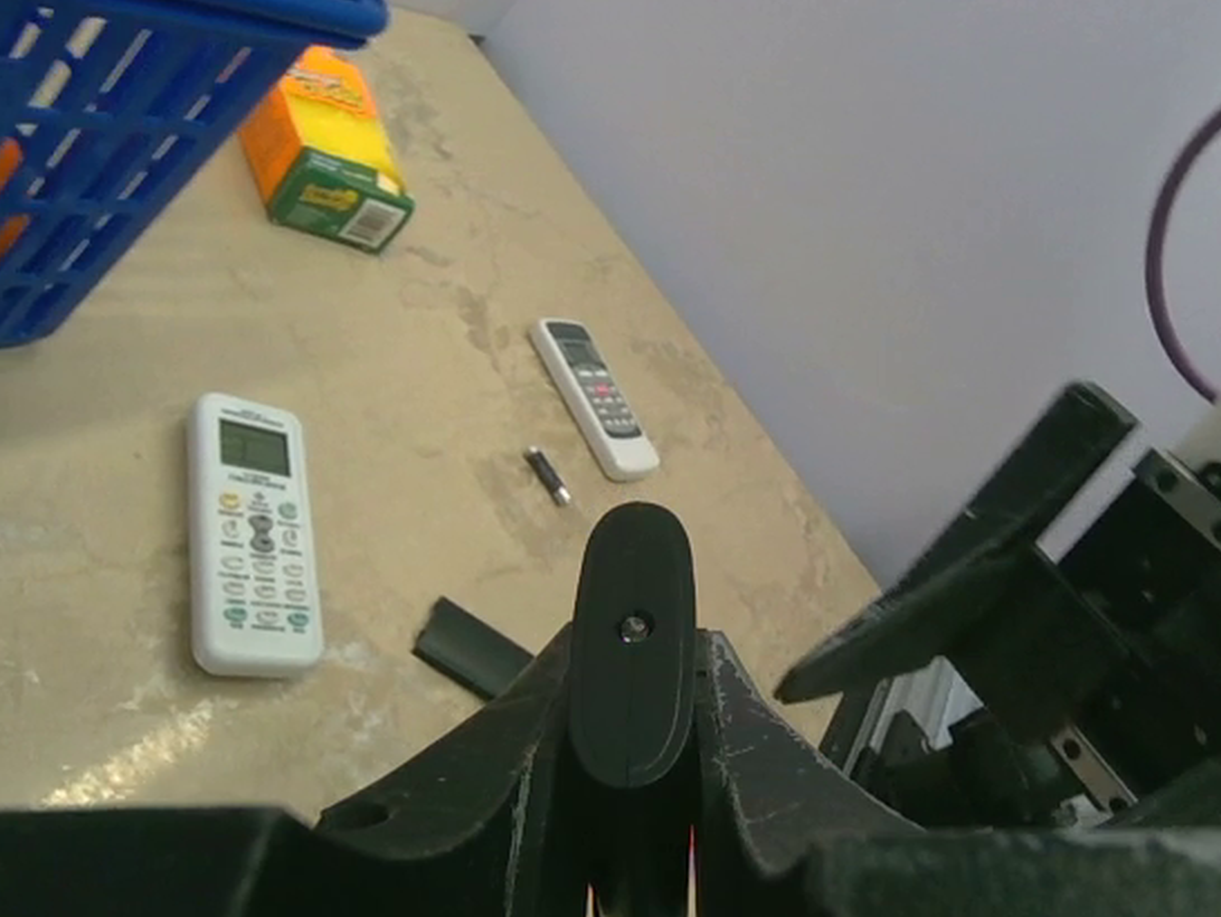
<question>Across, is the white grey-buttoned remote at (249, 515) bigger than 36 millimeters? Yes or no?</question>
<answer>yes</answer>
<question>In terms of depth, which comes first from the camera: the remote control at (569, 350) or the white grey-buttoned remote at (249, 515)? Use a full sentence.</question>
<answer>From the camera's viewpoint, the closer of the remote control at (569, 350) and the white grey-buttoned remote at (249, 515) is the white grey-buttoned remote.</answer>
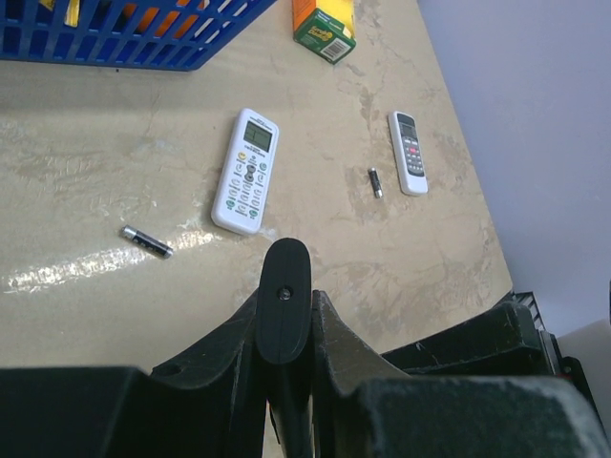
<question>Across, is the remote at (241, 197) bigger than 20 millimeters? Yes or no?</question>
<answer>yes</answer>
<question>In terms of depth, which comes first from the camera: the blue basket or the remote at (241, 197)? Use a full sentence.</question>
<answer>From the camera's viewpoint, the closer of the blue basket and the remote at (241, 197) is the blue basket.</answer>
